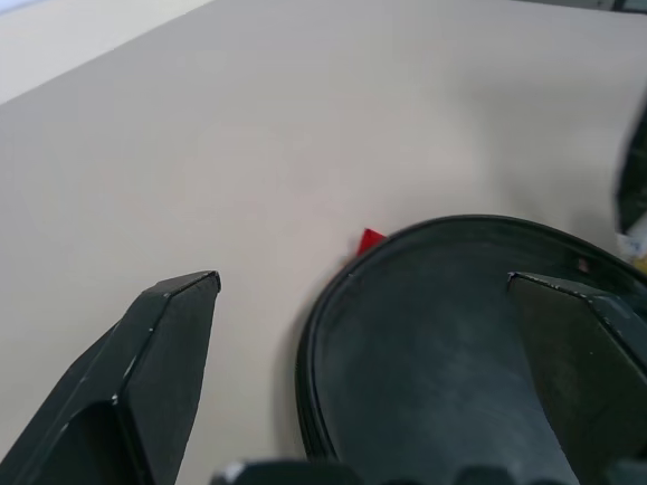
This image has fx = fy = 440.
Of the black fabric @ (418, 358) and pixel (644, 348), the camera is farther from the black fabric @ (418, 358).
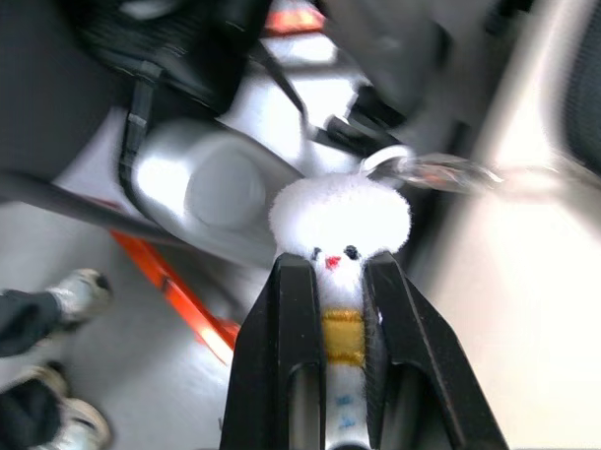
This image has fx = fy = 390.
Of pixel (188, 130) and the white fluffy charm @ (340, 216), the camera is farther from pixel (188, 130).
